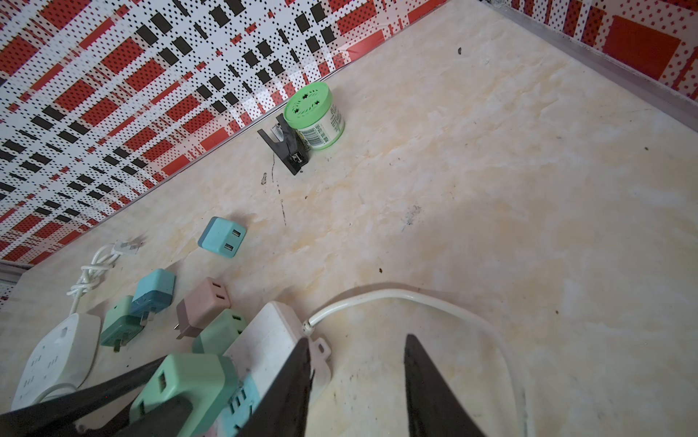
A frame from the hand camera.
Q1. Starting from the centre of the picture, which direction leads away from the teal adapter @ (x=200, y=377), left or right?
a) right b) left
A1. a)

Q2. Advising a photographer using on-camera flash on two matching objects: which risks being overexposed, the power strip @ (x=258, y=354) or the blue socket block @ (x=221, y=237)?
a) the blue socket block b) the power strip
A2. b)

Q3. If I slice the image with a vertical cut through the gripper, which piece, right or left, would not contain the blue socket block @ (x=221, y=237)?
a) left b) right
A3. b)

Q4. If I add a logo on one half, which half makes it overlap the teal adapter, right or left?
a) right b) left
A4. b)

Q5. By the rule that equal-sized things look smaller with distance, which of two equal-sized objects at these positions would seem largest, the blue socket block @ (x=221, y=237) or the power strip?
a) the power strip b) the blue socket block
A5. a)

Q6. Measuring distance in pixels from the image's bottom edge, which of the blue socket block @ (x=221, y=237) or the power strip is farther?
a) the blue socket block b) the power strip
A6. a)

